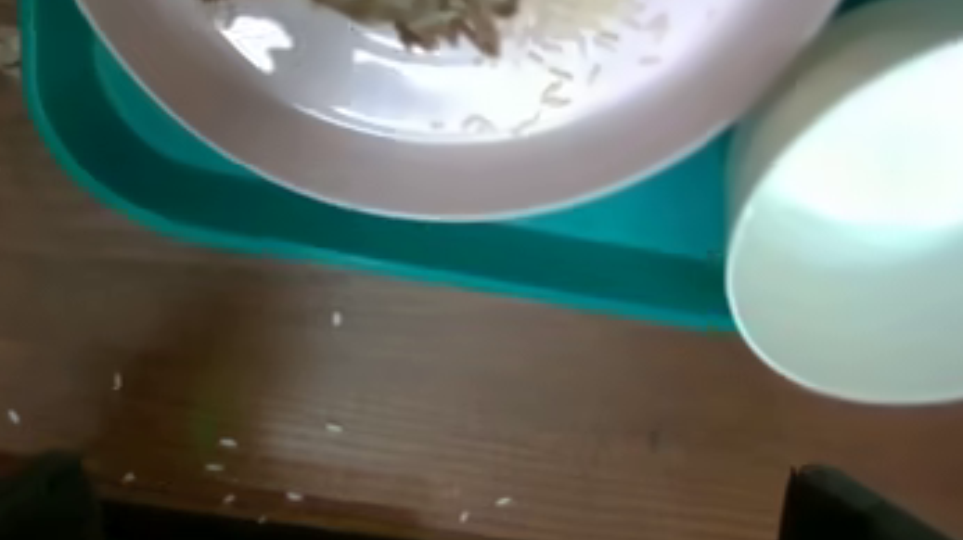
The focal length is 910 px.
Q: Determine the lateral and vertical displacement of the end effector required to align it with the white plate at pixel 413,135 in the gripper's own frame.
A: left: 8 mm / down: 26 mm
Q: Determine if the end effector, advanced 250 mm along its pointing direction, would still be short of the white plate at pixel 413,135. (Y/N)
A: N
